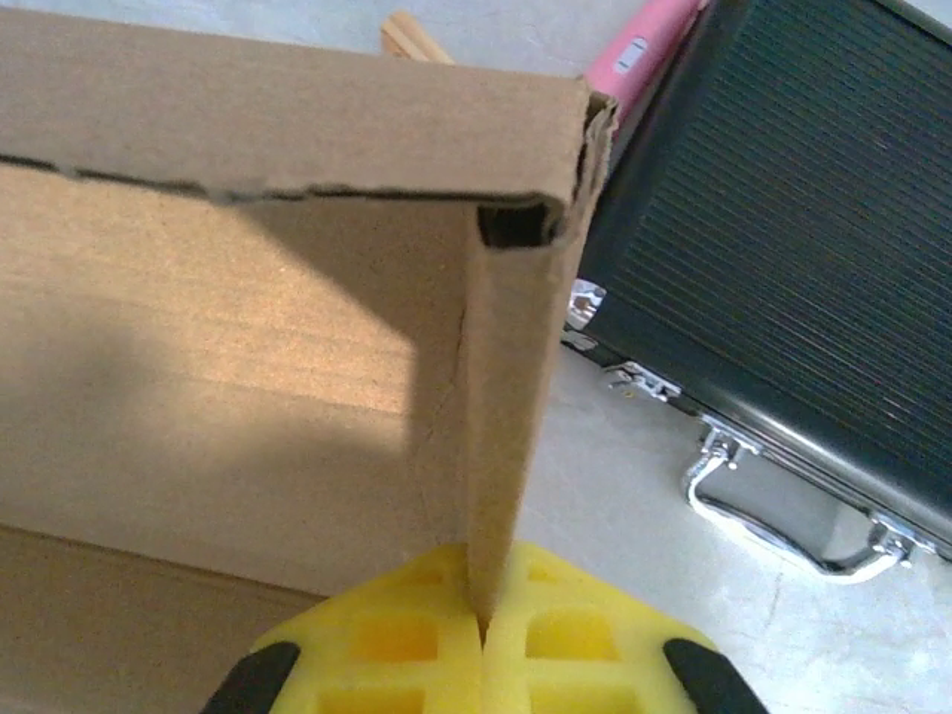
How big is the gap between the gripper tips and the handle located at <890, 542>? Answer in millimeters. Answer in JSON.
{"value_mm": 265}
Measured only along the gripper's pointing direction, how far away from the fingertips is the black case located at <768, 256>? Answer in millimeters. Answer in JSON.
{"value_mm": 164}
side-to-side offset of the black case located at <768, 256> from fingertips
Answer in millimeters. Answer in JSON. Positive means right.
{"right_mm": 120}
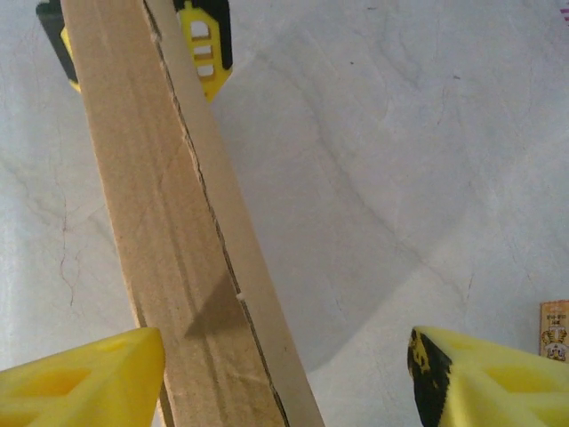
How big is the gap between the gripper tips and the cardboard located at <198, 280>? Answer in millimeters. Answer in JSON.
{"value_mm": 33}
